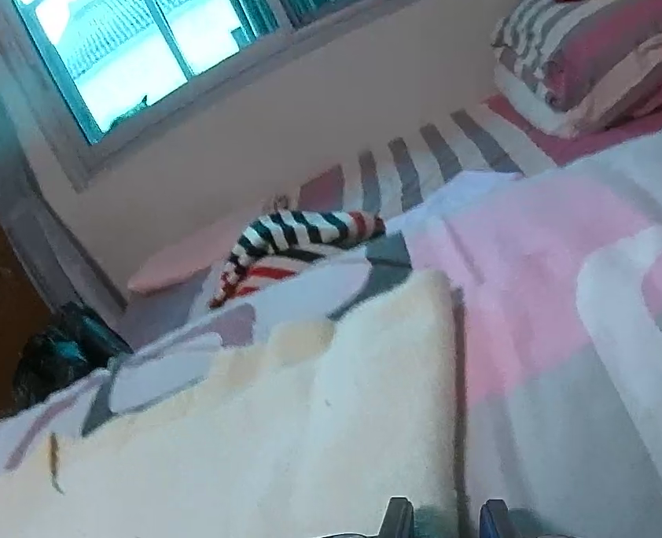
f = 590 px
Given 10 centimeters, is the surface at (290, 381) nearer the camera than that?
Nope.
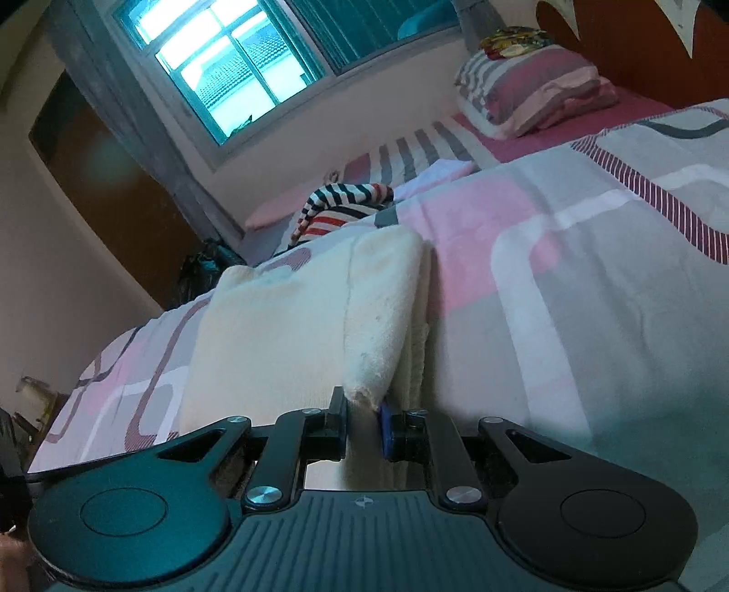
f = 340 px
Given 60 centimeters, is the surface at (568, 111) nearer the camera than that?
Nope.
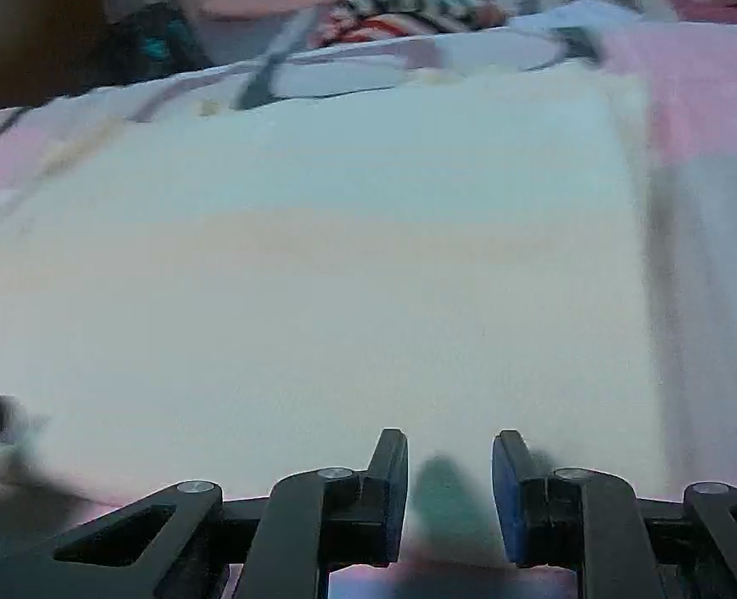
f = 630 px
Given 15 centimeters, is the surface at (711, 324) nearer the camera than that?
Nope.
